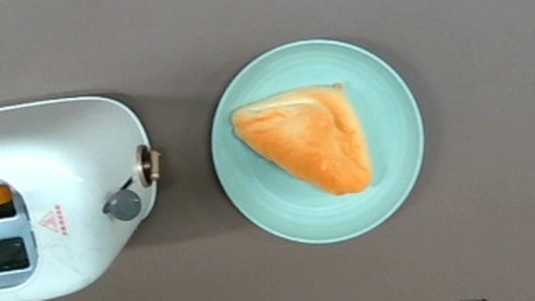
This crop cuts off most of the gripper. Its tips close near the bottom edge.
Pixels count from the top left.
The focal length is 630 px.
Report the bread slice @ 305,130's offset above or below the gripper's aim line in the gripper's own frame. 1.7 in down
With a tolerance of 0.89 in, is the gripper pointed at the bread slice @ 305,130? no
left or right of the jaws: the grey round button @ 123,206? left
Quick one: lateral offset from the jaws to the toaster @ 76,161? 6.8 in left
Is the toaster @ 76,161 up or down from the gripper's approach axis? down
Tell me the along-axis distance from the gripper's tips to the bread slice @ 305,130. 16.2 in
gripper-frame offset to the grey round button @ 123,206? 5.5 in left / 3.2 in down / 12.3 in forward
